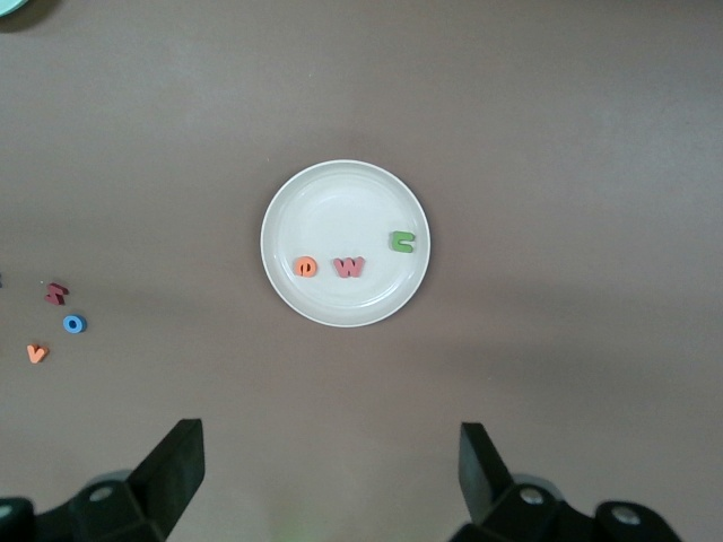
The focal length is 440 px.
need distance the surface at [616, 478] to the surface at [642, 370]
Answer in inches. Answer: 6.2 inches
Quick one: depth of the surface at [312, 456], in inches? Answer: 23.8 inches
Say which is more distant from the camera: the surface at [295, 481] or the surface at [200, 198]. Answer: The surface at [295, 481]
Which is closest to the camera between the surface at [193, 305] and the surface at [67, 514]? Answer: The surface at [67, 514]
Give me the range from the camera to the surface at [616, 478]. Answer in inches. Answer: 23.2 inches
